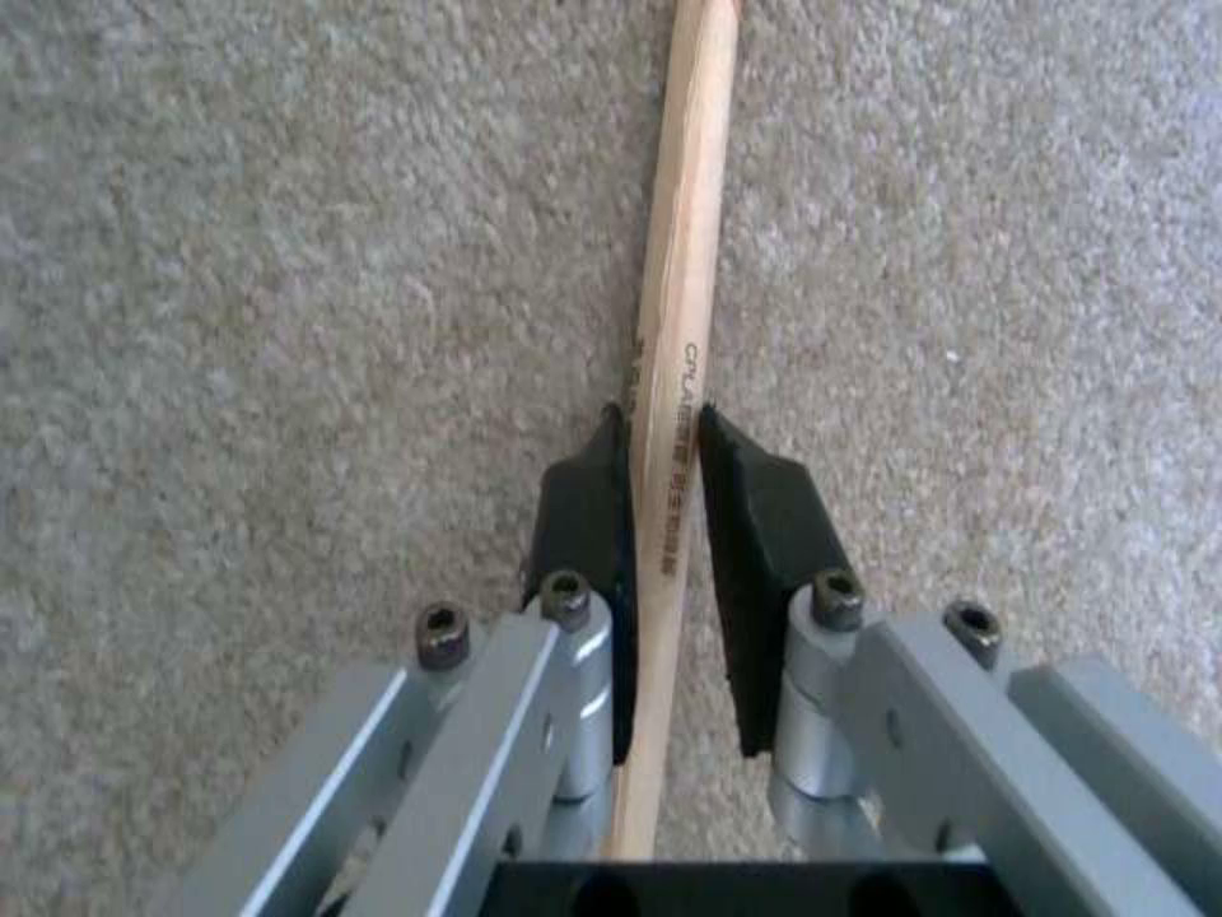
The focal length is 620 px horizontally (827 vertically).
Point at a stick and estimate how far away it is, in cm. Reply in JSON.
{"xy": [682, 254], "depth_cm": 12.2}
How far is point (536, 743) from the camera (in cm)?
6.7
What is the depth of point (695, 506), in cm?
13.0
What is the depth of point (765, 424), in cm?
14.3
